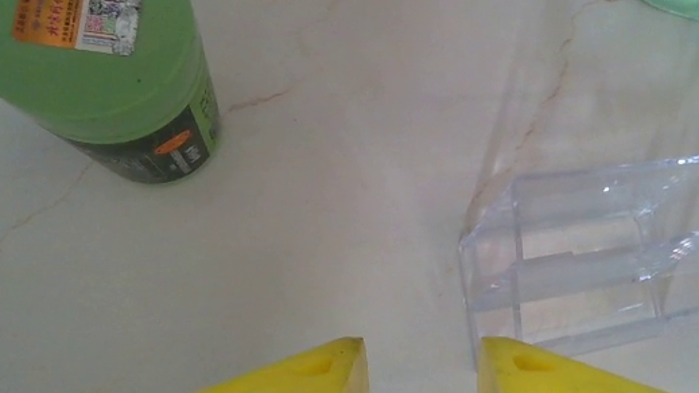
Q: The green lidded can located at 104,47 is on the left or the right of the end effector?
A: left
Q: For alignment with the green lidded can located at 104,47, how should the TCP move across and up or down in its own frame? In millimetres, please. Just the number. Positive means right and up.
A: (-74, 44)
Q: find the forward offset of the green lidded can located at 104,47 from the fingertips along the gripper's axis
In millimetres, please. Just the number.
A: 52
